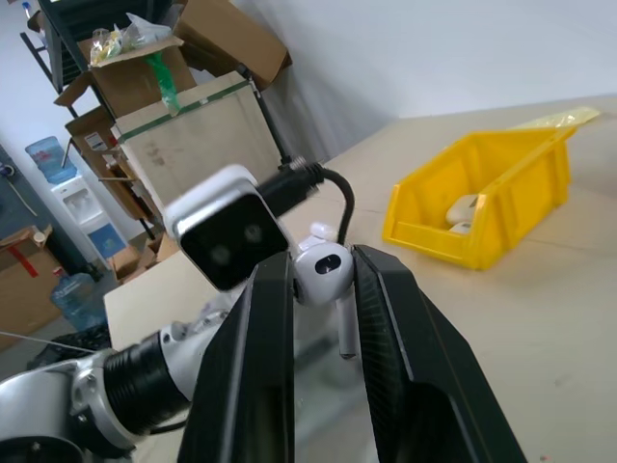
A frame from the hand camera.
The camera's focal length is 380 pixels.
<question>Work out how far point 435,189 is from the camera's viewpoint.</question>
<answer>450 millimetres</answer>
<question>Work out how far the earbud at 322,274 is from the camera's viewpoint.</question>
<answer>98 millimetres</answer>
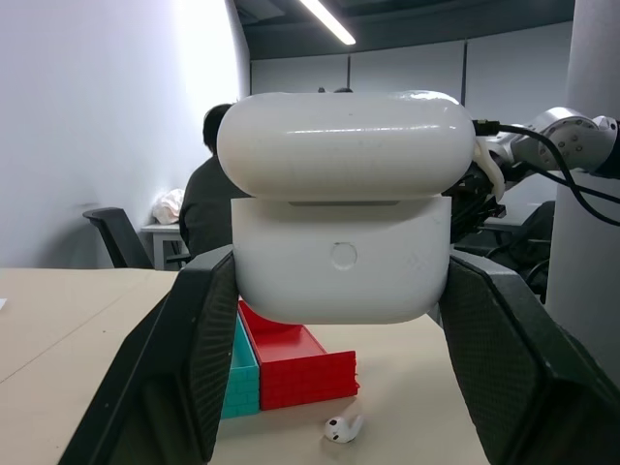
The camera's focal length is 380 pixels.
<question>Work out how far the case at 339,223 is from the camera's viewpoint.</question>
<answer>85 millimetres</answer>
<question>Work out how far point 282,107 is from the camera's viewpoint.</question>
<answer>72 millimetres</answer>
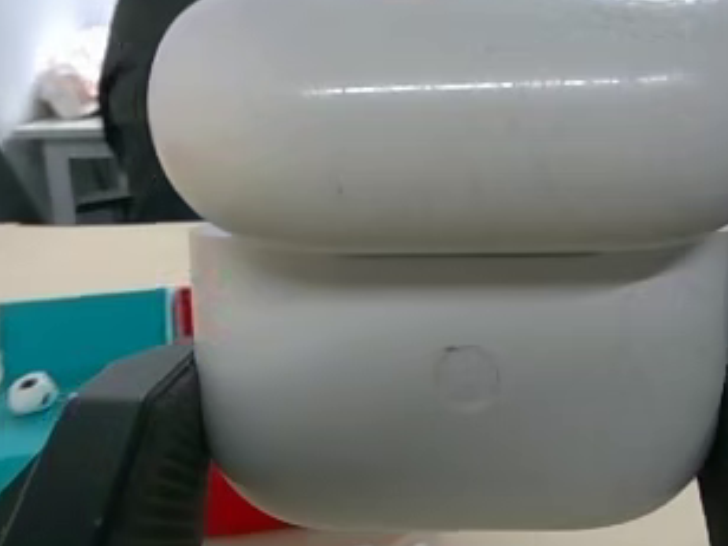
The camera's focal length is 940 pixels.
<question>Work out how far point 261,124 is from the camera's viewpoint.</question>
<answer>74 millimetres</answer>
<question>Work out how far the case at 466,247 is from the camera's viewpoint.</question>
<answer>78 millimetres</answer>
